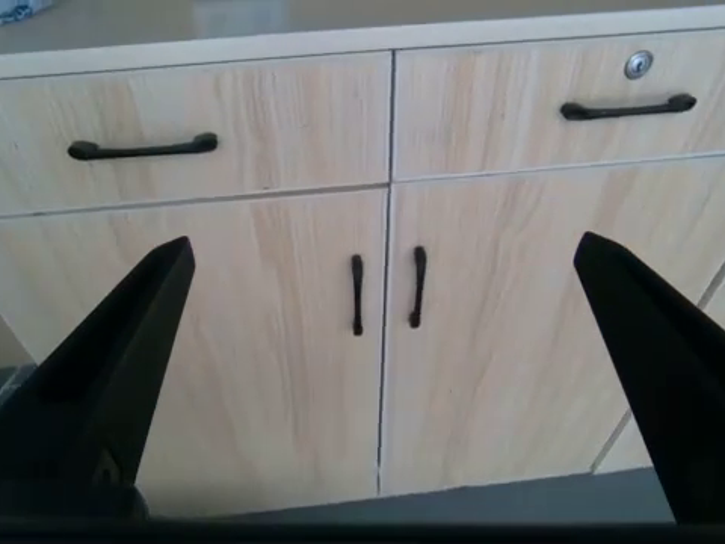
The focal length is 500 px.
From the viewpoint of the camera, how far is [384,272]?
58.9cm

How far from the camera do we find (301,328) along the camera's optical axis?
638 mm

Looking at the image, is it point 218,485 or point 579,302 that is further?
point 218,485

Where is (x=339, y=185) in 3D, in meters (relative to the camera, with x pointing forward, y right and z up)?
(0.499, -0.024, 0.088)

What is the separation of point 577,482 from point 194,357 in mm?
866

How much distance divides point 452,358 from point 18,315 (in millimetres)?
568

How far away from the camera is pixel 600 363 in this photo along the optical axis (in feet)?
2.625

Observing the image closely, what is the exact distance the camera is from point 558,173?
529mm

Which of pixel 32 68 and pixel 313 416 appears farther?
pixel 313 416

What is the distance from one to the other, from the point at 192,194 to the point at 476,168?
289mm

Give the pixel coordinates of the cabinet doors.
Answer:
(385, 301)

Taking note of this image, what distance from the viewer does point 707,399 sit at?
0.262ft

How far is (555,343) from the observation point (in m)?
0.745

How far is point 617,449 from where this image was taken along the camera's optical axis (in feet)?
3.296

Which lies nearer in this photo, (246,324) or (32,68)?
(32,68)

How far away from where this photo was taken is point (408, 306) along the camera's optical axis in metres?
0.635

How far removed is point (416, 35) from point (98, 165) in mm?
309

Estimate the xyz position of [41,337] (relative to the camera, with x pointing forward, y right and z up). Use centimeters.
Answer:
(59.3, -39.7, -8.1)
